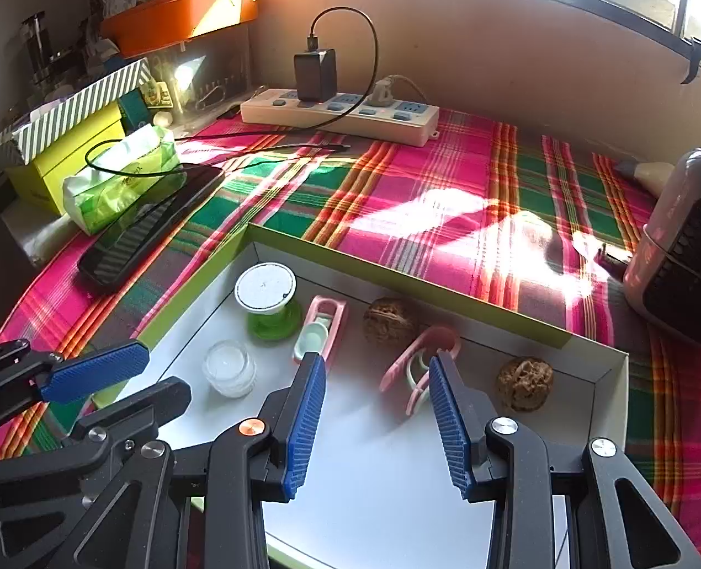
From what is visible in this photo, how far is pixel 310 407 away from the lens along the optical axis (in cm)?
9.5

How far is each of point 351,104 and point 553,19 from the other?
29.7 cm

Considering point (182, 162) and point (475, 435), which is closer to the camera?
point (475, 435)

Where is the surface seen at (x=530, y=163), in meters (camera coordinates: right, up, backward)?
(0.197, 0.134, -0.321)

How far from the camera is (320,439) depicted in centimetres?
15.4

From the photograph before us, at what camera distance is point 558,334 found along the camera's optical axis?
5.82 inches

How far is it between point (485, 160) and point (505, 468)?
0.328 m

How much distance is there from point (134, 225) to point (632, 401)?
40.9 cm

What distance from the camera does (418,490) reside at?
0.442ft

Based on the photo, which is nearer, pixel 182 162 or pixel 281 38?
pixel 182 162

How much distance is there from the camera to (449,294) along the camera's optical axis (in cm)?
16.8

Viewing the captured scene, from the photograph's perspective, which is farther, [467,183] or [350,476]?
[467,183]

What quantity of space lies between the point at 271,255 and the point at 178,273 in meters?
0.082

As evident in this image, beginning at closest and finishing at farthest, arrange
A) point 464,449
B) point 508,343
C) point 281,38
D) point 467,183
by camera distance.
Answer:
point 464,449 → point 508,343 → point 467,183 → point 281,38

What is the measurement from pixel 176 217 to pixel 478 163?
295 millimetres

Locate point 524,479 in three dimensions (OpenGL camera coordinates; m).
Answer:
(0.036, -0.042, -0.056)

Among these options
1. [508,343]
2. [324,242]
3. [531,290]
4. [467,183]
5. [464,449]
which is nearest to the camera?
[464,449]

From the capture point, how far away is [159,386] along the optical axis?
0.113 meters

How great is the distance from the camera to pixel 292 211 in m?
0.269

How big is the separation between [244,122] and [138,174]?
18.8 centimetres

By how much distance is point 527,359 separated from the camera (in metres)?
0.150

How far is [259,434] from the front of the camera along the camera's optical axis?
7.6 centimetres

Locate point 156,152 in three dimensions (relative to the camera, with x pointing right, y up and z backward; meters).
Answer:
(-0.203, 0.134, -0.291)
